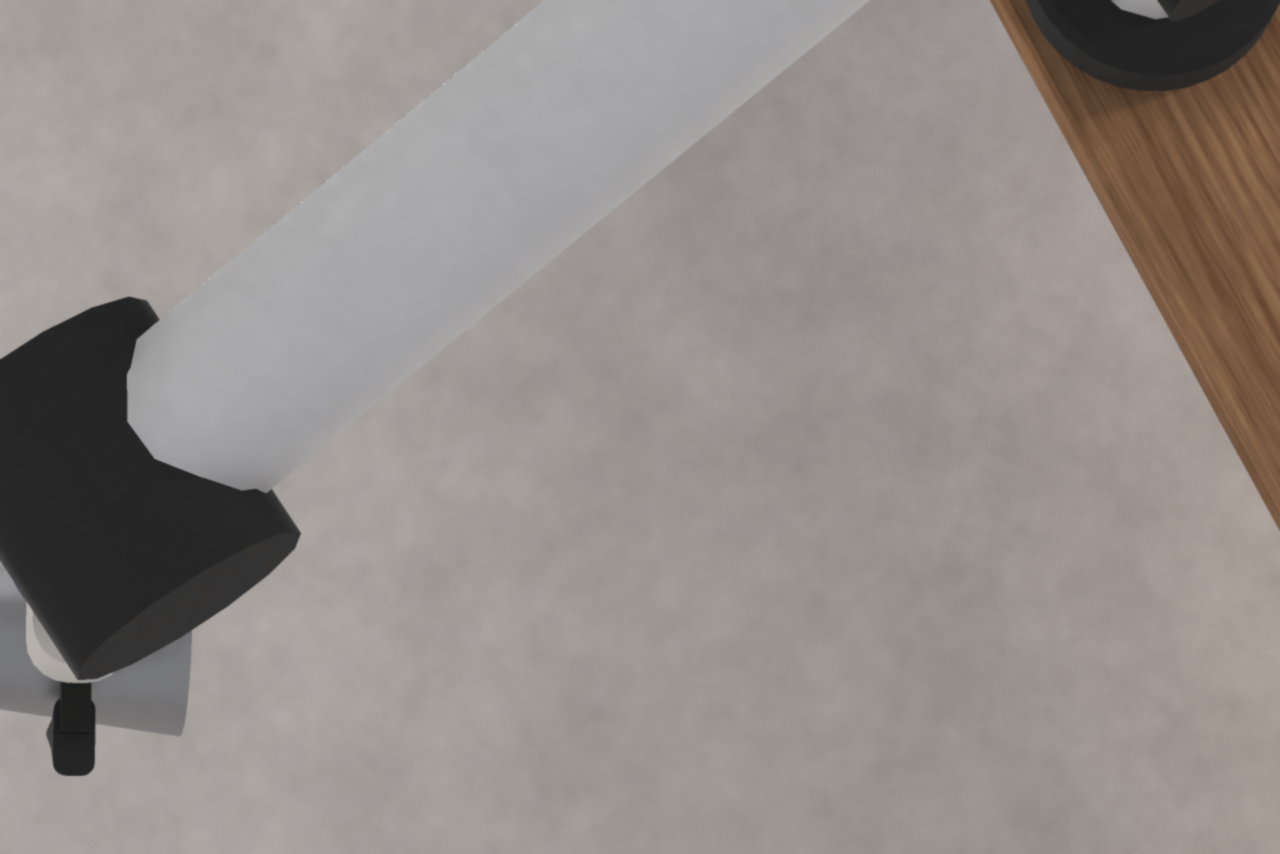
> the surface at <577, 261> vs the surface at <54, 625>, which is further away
The surface at <577, 261>
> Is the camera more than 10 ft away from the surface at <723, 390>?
Nope
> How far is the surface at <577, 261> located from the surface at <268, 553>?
3.8 ft
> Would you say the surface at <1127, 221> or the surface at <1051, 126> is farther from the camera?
The surface at <1051, 126>
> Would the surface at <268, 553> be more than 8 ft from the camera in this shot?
Nope
